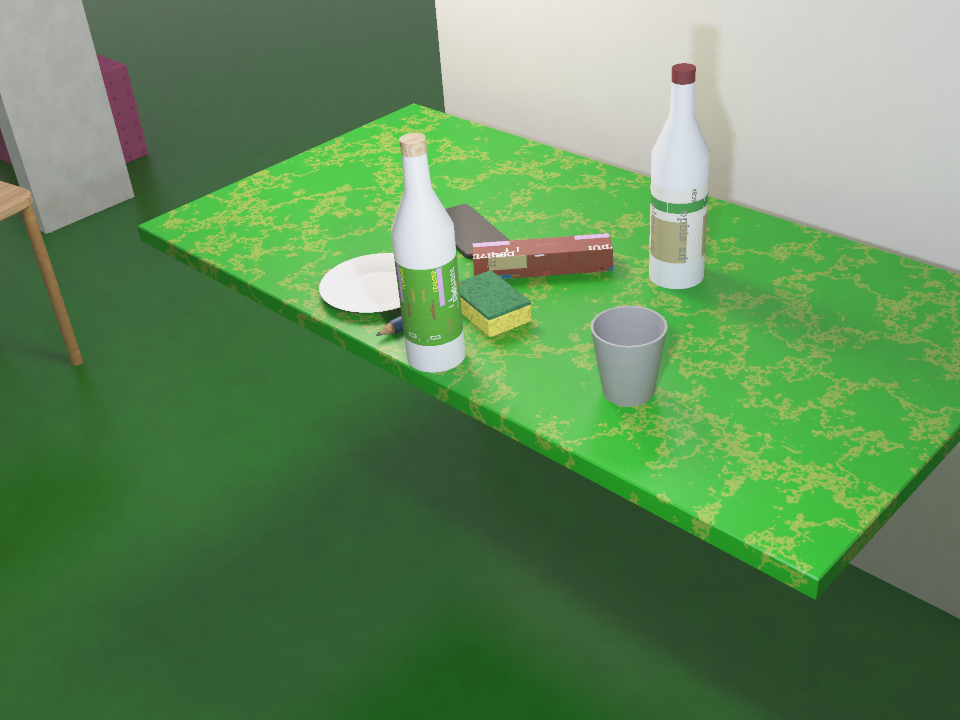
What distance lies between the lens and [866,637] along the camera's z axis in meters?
1.904

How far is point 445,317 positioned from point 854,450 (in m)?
0.501

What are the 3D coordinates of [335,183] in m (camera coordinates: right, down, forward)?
(-0.244, -0.299, 1.897)

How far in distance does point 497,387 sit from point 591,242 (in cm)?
32.1

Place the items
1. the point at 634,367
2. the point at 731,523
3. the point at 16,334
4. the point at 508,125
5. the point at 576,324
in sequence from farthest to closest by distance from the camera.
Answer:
the point at 16,334
the point at 508,125
the point at 576,324
the point at 634,367
the point at 731,523

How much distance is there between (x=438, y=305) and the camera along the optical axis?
4.480 feet

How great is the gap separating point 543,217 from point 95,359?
149.5 cm

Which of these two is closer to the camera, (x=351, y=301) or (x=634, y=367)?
(x=634, y=367)

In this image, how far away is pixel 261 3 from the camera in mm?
5161

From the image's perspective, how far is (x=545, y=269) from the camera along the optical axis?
159.0cm

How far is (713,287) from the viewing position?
60.65 inches

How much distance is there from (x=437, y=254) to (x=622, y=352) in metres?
0.248

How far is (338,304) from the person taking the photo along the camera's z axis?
154.6cm

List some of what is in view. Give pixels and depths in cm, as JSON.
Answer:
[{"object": "bottle", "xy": [679, 190], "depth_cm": 145.9}, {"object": "sponge", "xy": [493, 304], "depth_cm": 148.0}]

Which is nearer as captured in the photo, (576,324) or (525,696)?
(576,324)

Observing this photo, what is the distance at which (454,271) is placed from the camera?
4.468 ft

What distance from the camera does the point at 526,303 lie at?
4.852ft

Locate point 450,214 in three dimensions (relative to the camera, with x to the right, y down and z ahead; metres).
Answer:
(-0.046, -0.228, 1.756)
